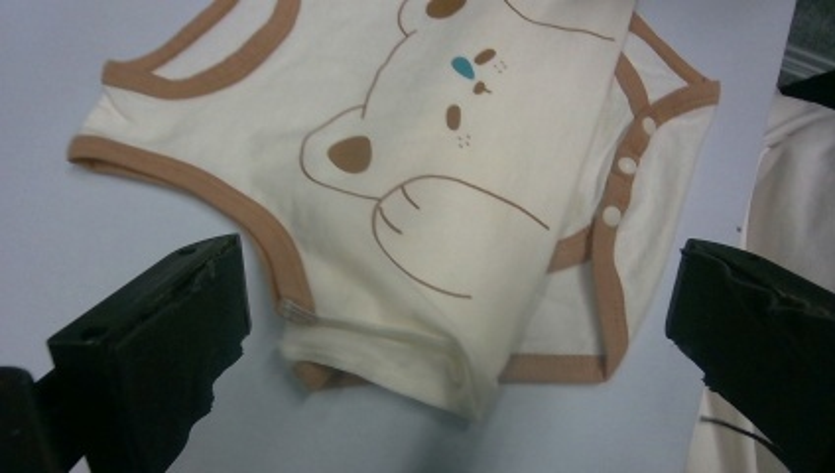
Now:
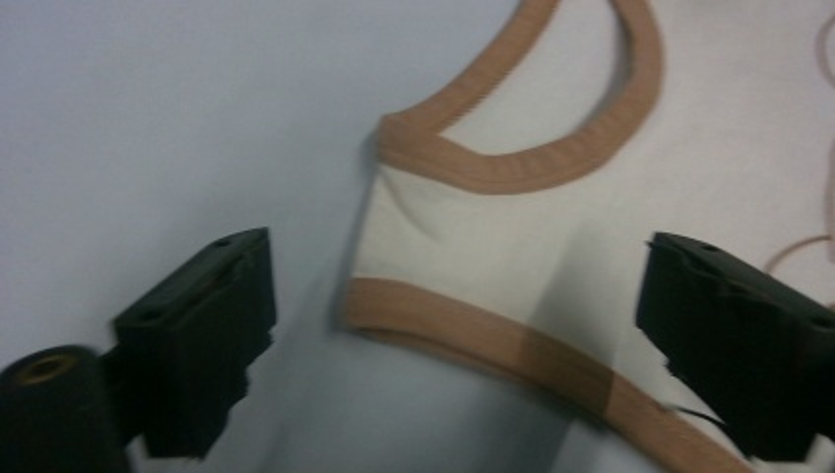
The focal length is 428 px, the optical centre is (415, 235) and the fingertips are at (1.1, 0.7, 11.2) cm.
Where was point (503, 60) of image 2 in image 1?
[198, 29]
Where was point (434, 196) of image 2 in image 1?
[135, 100]
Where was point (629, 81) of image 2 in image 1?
[271, 30]
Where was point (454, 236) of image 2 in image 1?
[143, 119]
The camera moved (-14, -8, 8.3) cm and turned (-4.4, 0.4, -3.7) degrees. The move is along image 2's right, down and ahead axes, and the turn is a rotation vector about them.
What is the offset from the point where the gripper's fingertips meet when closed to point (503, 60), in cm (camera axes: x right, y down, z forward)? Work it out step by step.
Same point in image 1: (198, 29)
Lens distortion: small
With the camera's turn undone = (198, 29) rotated by (4.4, -0.4, 3.7) degrees = (200, -29)
Parallax in x = 200 - 503 = -303 px
Pixels from centre = 200 - 415 = -215 px
Depth = (focal length · move right - pixels from centre · move ahead) / parallax = (428 · (-14) - (-215) · 8.3) / (-303) = (-5992 - (-1784.5)) / (-303) = -4207.5 / (-303) = 13.9 cm
Right of the camera = (x - centre x) · depth / focal length = (503 - 415) · 13.9 / 428 = 2.9 cm
Down from the camera = (y - centre y) · depth / focal length = (60 - 235) · 13.9 / 428 = -5.7 cm
From the fingertips = (right, down, depth) - fingertips = (2.9, -5.7, 13.9) - (1.1, 0.7, 11.2) = (1.8, -6.4, 2.7) cm
Would closing now pinch that exact spot? no
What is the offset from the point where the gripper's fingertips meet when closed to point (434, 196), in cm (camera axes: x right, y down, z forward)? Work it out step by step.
Same point in image 1: (135, 100)
Lens distortion: small
With the camera's turn undone = (135, 100) rotated by (4.4, -0.4, 3.7) degrees = (133, 43)
Parallax in x = 133 - 434 = -301 px
Pixels from centre = 133 - 415 = -282 px
Depth = (focal length · move right - pixels from centre · move ahead) / parallax = (428 · (-14) - (-282) · 8.3) / (-301) = (-5992 - (-2340.6)) / (-301) = -3651.4 / (-301) = 12.1 cm
Right of the camera = (x - centre x) · depth / focal length = (434 - 415) · 12.1 / 428 = 0.5 cm
Down from the camera = (y - centre y) · depth / focal length = (196 - 235) · 12.1 / 428 = -1.1 cm
From the fingertips = (right, down, depth) - fingertips = (0.5, -1.1, 12.1) - (1.1, 0.7, 11.2) = (-0.6, -1.8, 0.9) cm
Would closing now pinch that exact spot? maybe
